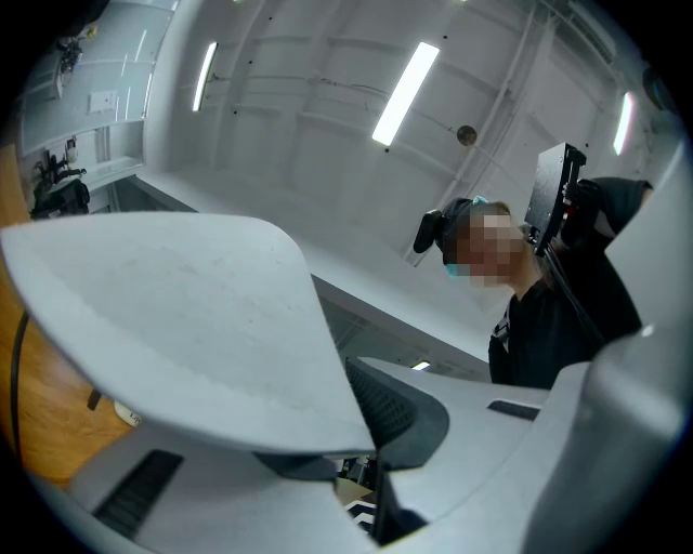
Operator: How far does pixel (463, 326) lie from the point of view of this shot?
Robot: 179 centimeters.
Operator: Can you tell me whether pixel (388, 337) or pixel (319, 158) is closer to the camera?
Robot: Pixel (319, 158).
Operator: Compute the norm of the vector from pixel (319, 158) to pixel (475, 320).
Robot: 333 centimeters.
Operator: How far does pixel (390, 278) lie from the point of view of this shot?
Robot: 194 centimeters.
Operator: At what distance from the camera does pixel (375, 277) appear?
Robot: 185 centimeters.
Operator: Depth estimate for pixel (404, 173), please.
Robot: 189 centimeters.
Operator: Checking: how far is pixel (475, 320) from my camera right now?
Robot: 196 centimeters.
